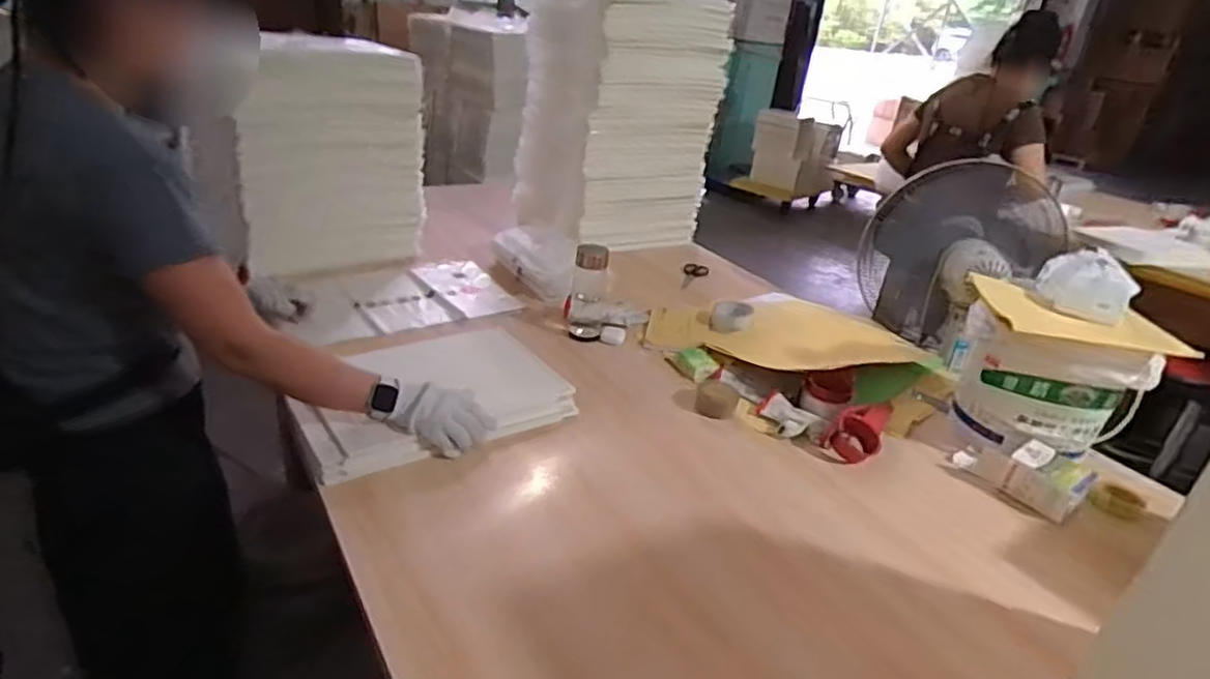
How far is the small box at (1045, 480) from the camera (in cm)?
102.3
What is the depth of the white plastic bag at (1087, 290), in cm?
106.8
